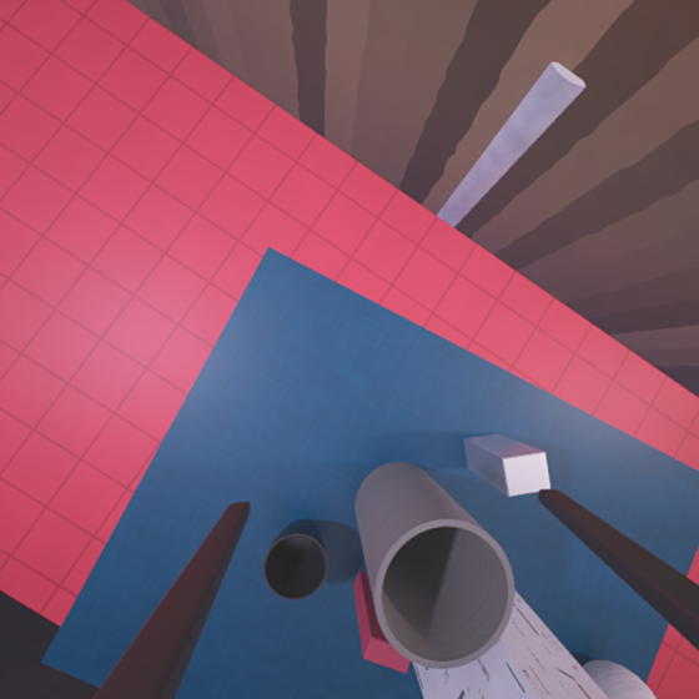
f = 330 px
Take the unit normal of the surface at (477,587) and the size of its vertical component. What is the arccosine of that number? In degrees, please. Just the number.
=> 90
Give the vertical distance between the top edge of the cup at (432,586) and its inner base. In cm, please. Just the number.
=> 12.2
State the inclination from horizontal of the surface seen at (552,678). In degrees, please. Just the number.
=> 90
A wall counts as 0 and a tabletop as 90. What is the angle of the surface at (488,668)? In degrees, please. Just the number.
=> 0
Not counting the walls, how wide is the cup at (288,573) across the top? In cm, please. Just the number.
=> 4.9
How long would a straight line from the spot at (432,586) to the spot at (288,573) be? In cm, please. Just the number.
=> 12.3
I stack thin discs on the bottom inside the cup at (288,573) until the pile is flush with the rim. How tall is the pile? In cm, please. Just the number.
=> 4.1
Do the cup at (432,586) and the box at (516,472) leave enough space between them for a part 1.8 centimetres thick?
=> yes
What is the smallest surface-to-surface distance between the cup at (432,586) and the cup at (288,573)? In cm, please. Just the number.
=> 3.0
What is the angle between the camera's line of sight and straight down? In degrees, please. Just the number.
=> 6
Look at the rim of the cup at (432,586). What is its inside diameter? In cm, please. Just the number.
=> 7.8
